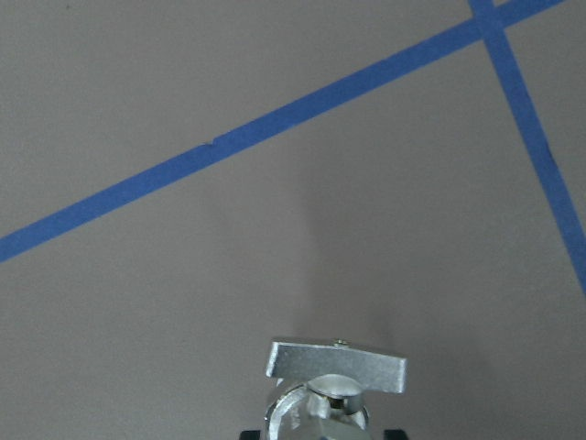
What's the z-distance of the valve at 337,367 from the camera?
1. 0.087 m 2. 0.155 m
2

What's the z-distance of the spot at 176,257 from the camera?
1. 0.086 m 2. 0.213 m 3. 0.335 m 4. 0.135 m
2

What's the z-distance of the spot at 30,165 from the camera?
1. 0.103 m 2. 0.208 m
2

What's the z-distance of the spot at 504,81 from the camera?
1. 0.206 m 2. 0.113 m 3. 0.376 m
1

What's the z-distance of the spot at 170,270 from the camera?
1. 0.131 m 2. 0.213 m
2

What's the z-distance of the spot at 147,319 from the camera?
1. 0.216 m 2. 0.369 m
1

